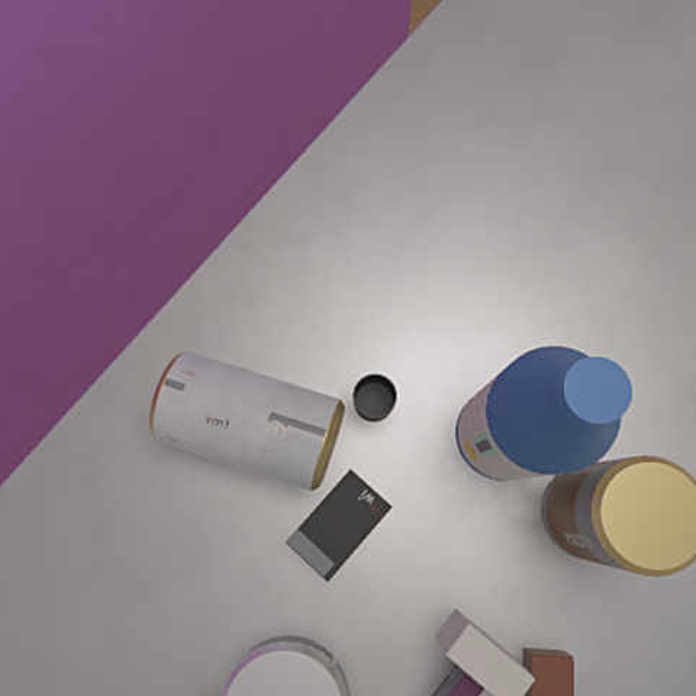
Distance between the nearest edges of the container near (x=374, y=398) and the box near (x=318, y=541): 4 centimetres
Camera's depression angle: 78 deg
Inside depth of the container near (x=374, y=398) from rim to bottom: 3 centimetres
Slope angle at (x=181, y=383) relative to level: 13 deg
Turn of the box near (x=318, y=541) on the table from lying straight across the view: 48 deg
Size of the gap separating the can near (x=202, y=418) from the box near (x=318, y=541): 1 centimetre
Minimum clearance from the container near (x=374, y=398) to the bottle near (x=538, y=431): 5 centimetres
